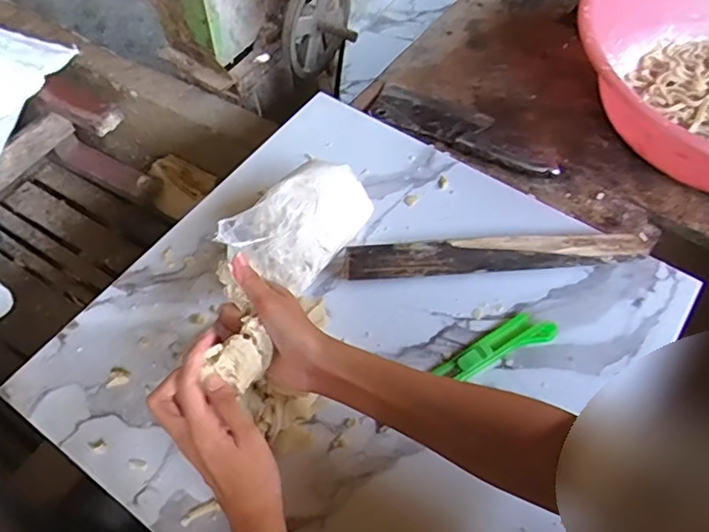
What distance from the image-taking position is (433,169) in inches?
26.67

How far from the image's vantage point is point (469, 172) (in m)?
0.677

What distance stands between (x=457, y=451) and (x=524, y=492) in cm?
5.3

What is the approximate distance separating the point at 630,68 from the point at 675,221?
265 millimetres

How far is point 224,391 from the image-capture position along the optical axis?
16.95 inches

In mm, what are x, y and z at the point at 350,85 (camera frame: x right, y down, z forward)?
(-13, -615, 1979)

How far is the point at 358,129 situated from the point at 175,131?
0.498 meters

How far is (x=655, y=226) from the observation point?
661mm

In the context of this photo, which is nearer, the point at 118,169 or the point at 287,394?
the point at 287,394

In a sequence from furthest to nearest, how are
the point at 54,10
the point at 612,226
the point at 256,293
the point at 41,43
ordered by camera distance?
the point at 54,10, the point at 41,43, the point at 612,226, the point at 256,293

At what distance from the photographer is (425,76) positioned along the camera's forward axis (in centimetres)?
78.3

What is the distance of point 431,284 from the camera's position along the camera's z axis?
607 millimetres

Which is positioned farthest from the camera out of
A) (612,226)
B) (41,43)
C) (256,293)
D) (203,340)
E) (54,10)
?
(54,10)

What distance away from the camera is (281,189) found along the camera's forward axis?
22.31 inches

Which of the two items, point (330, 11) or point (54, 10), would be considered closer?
point (330, 11)

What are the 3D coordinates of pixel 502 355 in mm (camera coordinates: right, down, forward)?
(141, 85, 556)

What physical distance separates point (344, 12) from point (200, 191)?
16.96 inches

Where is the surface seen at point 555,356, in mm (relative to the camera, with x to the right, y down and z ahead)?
(192, 86, 556)

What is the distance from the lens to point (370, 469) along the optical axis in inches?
19.74

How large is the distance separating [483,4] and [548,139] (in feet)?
0.944

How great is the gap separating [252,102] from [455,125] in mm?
492

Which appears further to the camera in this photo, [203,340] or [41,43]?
[41,43]

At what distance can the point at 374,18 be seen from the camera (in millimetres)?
2079
